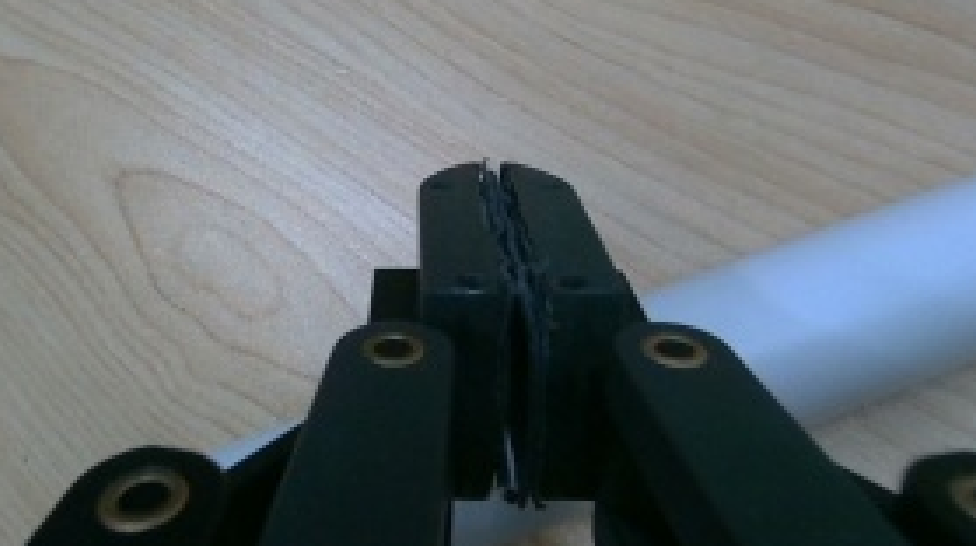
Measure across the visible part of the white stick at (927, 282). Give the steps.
Physical span ≈ 2.5 cm
Opposite edges: (899, 205), (956, 362)
Apparent span = √((956 − 899)² + (362 − 205)²) = 167 px
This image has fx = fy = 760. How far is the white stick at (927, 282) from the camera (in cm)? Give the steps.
Depth = focal length × physical span ÷ apparent span = 760 × 2.5 ÷ 167 = 11.4 cm
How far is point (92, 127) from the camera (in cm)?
15.7
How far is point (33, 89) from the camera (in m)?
0.164
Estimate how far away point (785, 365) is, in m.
0.088
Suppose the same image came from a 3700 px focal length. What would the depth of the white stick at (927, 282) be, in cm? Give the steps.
Depth = focal length × physical span ÷ apparent span = 3700 × 2.5 ÷ 167 = 55.4 cm
